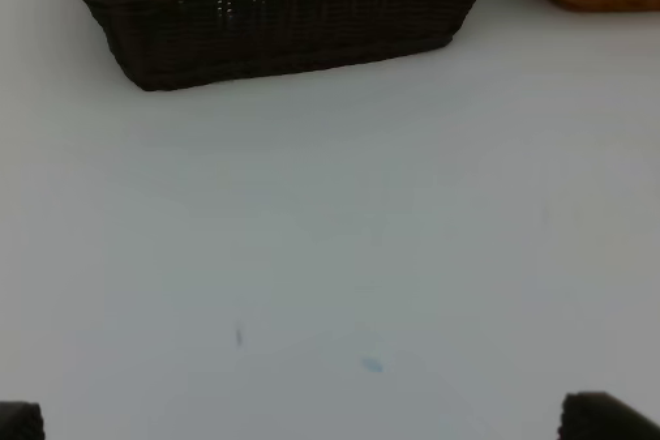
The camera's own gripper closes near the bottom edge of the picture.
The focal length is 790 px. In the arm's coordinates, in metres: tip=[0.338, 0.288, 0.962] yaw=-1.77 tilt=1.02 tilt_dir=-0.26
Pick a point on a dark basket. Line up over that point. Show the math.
Dark basket: pixel (285, 16)
Going straight down, the gripper lands: below the picture
Gap right in the picture ≈ 0.024 m
Gap up in the picture ≈ 0.355 m
Picture right, in the arm's axes = (cos(yaw), sin(yaw)) = (cos(-1.77), sin(-1.77)) = (-0.198, -0.980)
Picture up, in the arm's axes = (-sin(yaw), cos(yaw)) = (0.980, -0.198)
Move = gap right * picture right + gap up * picture up = 0.024 * (-0.198, -0.980) + 0.355 * (0.980, -0.198) = (0.343, -0.094) m
Target = tip + move = (0.338, 0.288) + (0.343, -0.094) = (0.681, 0.194) m
Distance to move = sqrt(0.343^2 + (-0.094)^2) = 0.356 m
Lined up to begin with (within 0.02 m)? 0.356 >= 0.02, so no
